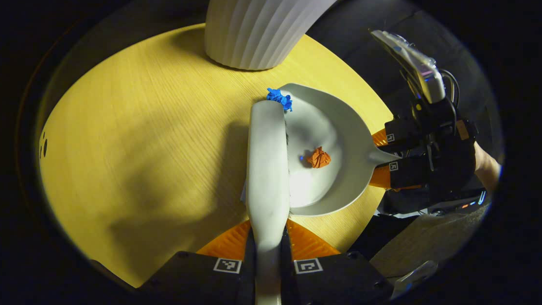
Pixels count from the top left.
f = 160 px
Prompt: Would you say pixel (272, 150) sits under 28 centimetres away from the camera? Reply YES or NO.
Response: YES.

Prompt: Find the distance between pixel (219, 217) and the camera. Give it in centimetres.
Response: Around 17 centimetres.

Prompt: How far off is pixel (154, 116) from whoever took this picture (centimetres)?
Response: Roughly 18 centimetres.

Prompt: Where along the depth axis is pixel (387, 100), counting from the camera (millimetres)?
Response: 493 millimetres from the camera.

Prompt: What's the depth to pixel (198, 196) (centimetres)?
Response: Somewhere near 17 centimetres.

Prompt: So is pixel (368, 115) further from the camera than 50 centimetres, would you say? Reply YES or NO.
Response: NO.

